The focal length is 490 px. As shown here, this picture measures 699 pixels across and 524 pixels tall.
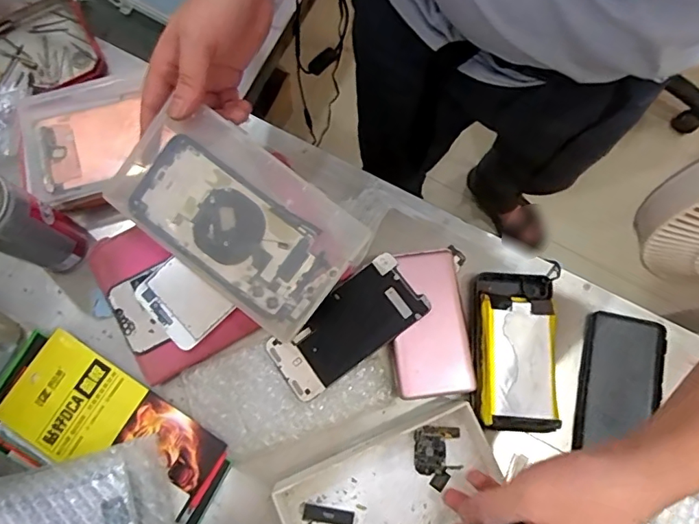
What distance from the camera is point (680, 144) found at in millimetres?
1319

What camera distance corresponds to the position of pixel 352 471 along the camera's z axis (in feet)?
1.41

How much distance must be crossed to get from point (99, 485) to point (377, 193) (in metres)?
0.34

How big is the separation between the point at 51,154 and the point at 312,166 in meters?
0.24

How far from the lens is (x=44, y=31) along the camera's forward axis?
49.5cm

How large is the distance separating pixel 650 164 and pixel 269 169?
129.9 cm

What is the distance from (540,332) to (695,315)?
0.30m

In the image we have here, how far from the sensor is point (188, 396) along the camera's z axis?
1.424 ft

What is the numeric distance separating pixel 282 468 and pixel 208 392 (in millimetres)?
93

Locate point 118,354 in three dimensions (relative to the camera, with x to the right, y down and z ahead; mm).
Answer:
(-210, 84, 437)

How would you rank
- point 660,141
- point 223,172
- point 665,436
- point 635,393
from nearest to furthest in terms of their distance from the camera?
point 665,436 < point 223,172 < point 635,393 < point 660,141

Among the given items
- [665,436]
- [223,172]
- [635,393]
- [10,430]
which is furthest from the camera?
[635,393]

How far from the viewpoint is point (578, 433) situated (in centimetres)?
44.4

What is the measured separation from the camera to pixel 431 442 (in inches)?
17.12

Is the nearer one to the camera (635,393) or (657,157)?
(635,393)

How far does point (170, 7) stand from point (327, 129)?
67.6 cm

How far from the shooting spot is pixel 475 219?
1315mm

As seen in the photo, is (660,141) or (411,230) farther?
(660,141)

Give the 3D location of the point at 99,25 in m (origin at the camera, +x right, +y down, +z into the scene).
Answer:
(-0.274, -0.260, 0.528)

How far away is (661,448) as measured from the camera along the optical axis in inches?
10.81

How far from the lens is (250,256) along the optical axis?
1.226 ft

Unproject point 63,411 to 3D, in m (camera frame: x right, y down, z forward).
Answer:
(-0.249, 0.130, 0.417)

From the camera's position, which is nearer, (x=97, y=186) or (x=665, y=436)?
(x=665, y=436)
